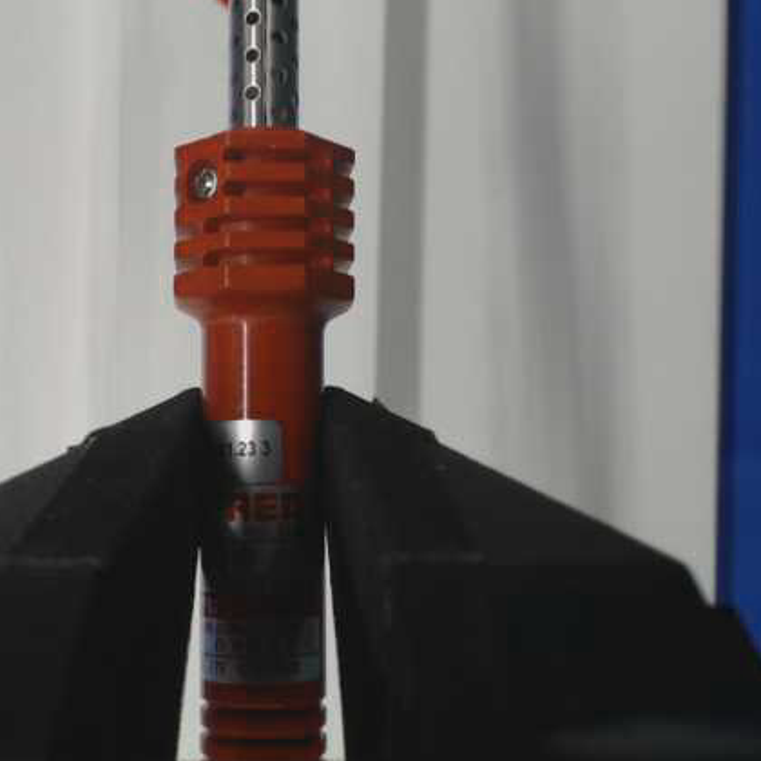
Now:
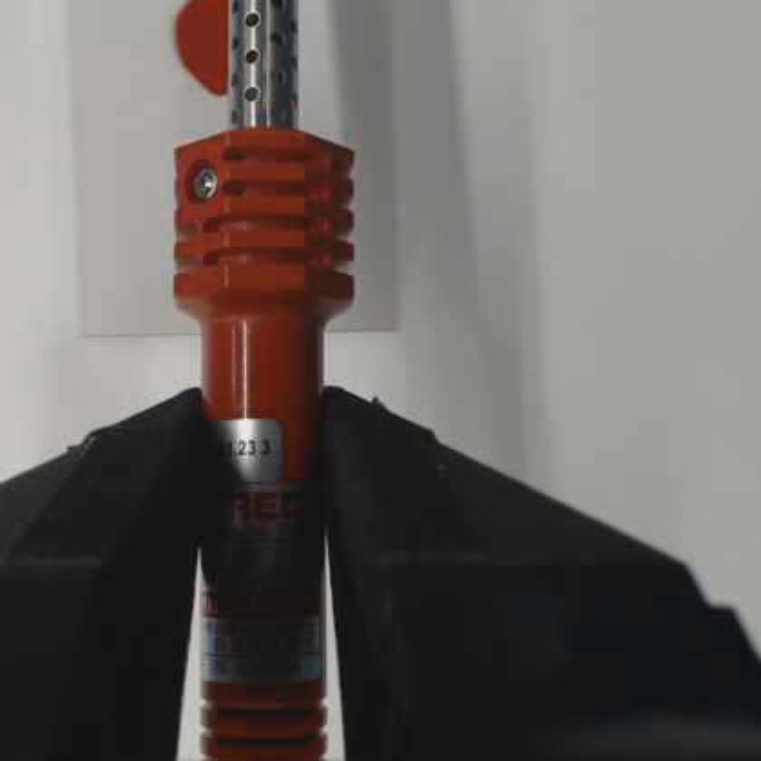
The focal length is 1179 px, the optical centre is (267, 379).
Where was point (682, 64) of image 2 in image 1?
[616, 281]
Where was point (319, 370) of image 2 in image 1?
on the gripper
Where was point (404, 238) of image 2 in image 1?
hidden
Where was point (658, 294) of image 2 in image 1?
[594, 471]
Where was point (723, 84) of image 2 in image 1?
[651, 297]
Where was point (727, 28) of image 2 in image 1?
[655, 251]
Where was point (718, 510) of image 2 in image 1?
hidden
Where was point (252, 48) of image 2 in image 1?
moved
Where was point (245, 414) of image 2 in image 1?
moved
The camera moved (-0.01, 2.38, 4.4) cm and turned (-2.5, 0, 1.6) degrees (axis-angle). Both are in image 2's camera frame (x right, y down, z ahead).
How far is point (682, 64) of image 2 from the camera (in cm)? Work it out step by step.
Match in image 1: (616, 281)
Lens distortion: small
With the camera's turn undone = (616, 281) rotated by (2.5, 0, -1.6) degrees = (614, 219)
Disparity in y = 219 - 64 = 155 px
Pixels from centre = 219 - 379 = -160 px
Depth = (focal length × move down - pixels from centre × move ahead) / disparity = (1179 × 2.38 - (-160) × 4.4) / 155 = (2806.02 - (-704)) / 155 = 3510.02 / 155 = 22.6 cm
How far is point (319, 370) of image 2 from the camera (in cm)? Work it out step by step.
Match in image 1: it moves with the camera, so can't triangulate
Estimated depth ≈ 15.5 cm
